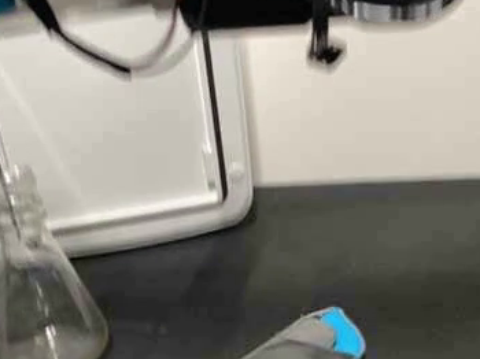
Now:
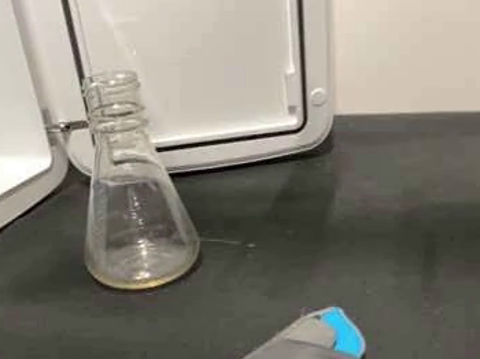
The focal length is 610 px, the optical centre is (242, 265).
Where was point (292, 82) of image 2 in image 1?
[210, 160]
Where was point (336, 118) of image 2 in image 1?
[257, 190]
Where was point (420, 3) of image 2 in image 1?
[330, 82]
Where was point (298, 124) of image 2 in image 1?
[218, 198]
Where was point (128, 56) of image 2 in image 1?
[43, 141]
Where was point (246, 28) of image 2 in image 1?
[161, 111]
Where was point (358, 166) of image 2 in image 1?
[277, 239]
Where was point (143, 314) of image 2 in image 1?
out of view
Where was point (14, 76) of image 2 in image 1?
out of view
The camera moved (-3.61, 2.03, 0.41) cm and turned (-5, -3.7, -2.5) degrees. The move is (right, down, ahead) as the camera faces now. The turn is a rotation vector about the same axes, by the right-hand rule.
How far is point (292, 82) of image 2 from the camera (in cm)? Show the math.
Same point in image 1: (210, 160)
Lens distortion: small
Corrected for the turn = (210, 160) rotated by (5, 3.7, 2.5) degrees = (255, 104)
Shift in x = 255 - 292 = -37 px
Pixels from centre = 255 - 242 = 13 px
Depth = (focal length * move right - pixels from centre * move ahead) / shift = (610 * (-3.61) - 13 * 0.41) / (-37) = (-2202.1 - 5.33) / (-37) = -2207.43 / (-37) = 59.7 cm
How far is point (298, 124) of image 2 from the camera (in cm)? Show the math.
Same point in image 1: (218, 198)
Lens distortion: small
Corrected for the turn = (218, 198) rotated by (5, 3.7, 2.5) degrees = (262, 143)
Shift in x = 262 - 298 = -36 px
Pixels from centre = 262 - 242 = 20 px
Depth = (focal length * move right - pixels from centre * move ahead) / shift = (610 * (-3.61) - 20 * 0.41) / (-36) = (-2202.1 - 8.2) / (-36) = -2210.3 / (-36) = 61.4 cm
